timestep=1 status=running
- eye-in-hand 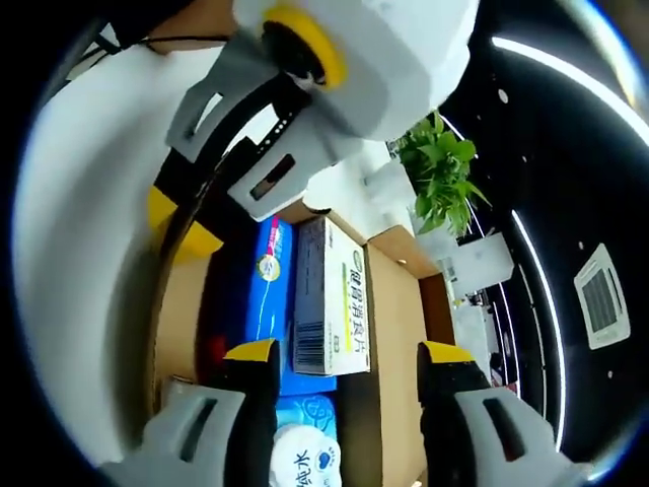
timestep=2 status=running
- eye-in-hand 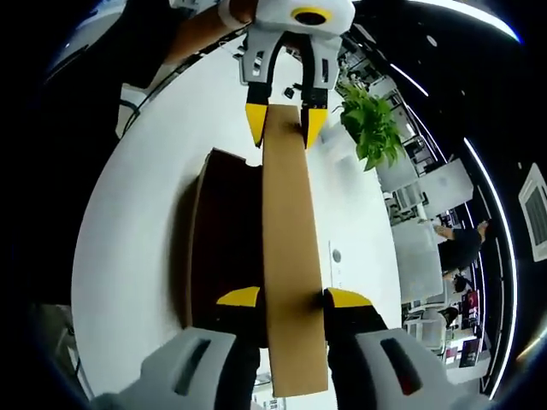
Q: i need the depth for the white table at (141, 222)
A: About 22.2cm.
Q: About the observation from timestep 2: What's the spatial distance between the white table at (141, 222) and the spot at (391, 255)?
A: About 97.9cm.
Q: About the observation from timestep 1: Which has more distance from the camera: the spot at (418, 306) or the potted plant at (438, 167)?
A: The potted plant at (438, 167).
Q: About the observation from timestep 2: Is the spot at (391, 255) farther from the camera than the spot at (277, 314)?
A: Yes.
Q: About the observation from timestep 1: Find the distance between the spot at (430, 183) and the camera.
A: About 46.3cm.
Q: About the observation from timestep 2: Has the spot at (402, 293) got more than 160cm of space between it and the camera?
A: No.
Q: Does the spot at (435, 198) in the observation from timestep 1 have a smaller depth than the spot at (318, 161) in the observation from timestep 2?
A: Yes.
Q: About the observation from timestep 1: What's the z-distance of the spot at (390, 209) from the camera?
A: About 64.0cm.
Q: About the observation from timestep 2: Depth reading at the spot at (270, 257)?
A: About 11.7cm.
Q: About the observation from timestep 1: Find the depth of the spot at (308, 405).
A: About 12.8cm.
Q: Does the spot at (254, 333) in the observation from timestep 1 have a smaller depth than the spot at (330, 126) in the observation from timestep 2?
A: Yes.
